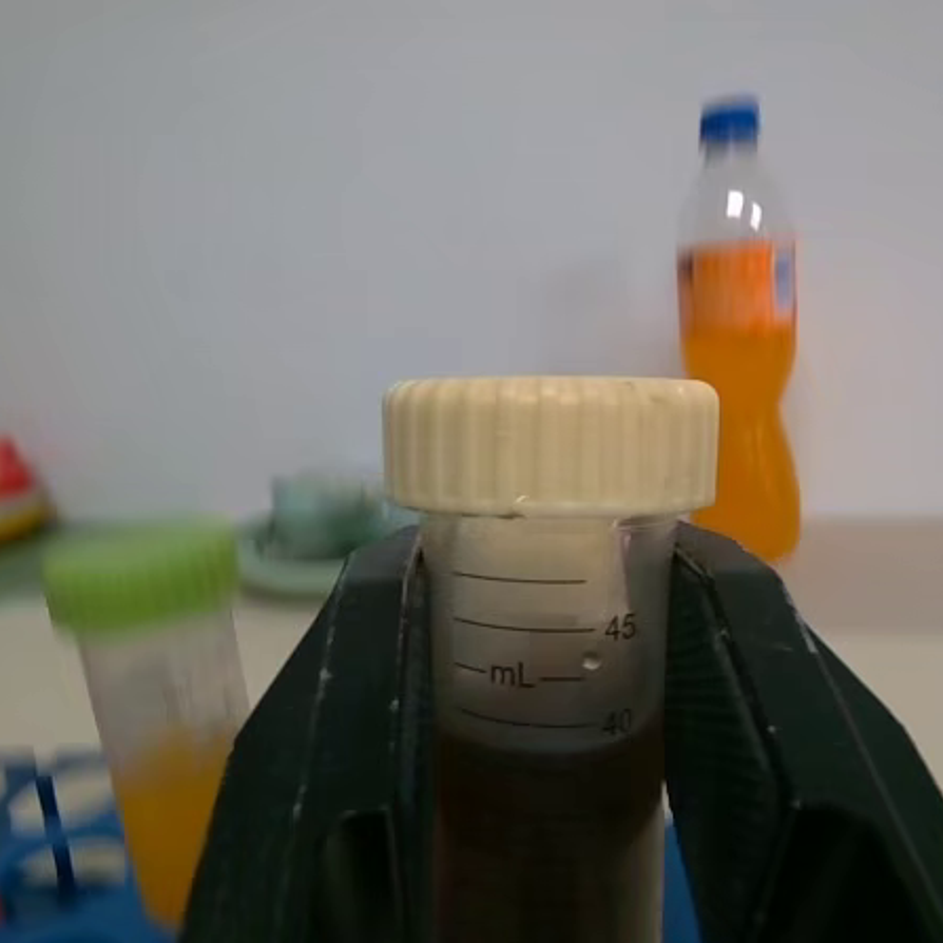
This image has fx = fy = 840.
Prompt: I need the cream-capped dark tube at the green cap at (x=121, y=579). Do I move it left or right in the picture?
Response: left

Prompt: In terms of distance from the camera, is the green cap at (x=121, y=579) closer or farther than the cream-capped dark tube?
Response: farther

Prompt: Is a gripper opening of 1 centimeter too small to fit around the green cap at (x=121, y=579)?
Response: yes

